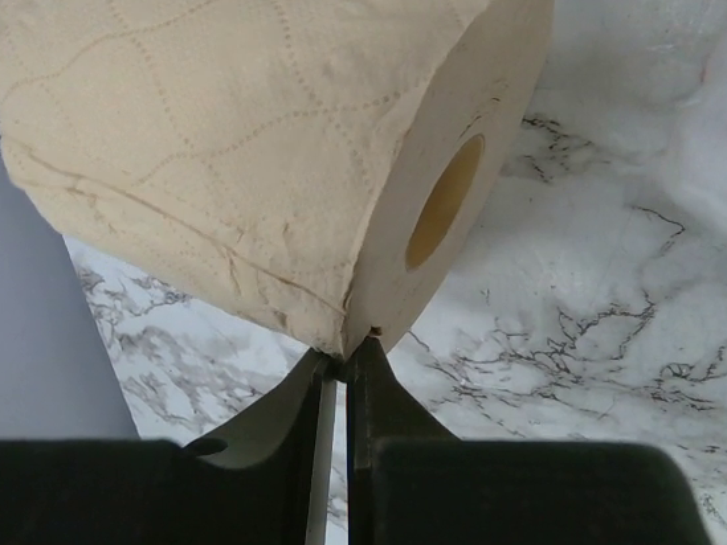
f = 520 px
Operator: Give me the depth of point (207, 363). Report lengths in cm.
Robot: 33.1 cm
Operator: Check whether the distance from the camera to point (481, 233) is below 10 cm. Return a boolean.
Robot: false
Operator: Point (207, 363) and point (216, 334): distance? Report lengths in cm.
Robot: 3.0 cm
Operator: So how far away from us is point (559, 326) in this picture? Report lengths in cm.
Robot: 18.3 cm
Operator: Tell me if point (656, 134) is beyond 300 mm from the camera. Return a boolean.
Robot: false
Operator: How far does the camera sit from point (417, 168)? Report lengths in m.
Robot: 0.103 m
